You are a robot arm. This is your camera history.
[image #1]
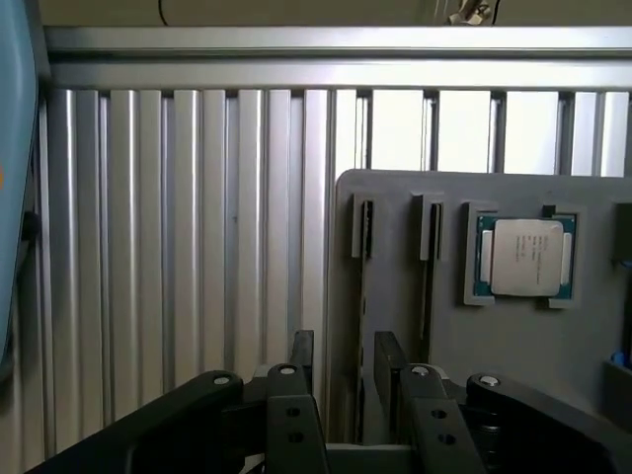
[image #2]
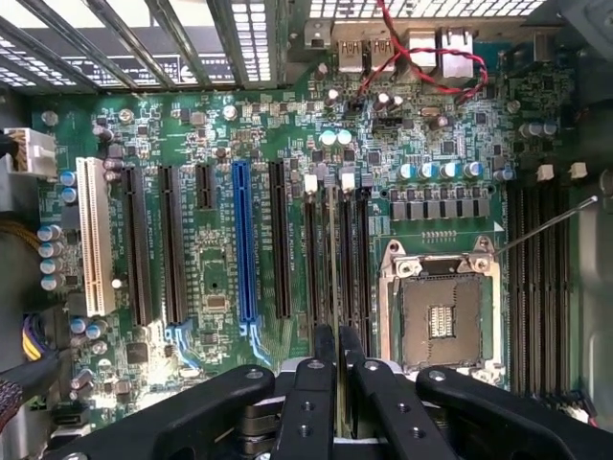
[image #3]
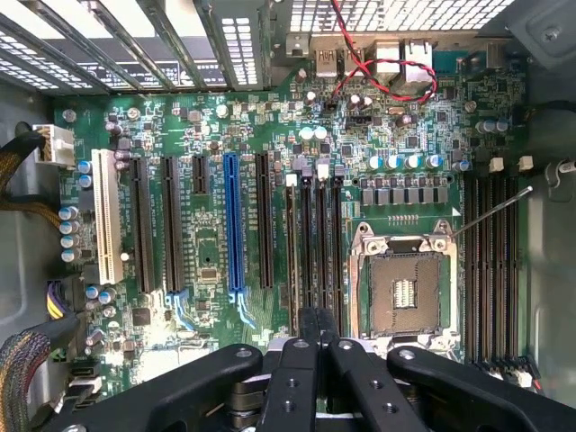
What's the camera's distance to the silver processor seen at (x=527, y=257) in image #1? 0.213 meters
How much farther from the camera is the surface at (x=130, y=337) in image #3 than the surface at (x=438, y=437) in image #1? 0.167 meters
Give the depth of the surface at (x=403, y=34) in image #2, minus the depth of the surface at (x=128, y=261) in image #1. -0.048 meters
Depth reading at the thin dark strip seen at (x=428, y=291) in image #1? 0.226 meters
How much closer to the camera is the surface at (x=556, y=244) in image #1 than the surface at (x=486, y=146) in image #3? 0.035 meters
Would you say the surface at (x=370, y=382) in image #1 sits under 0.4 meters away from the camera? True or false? True
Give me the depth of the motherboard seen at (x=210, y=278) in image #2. 0.222 meters
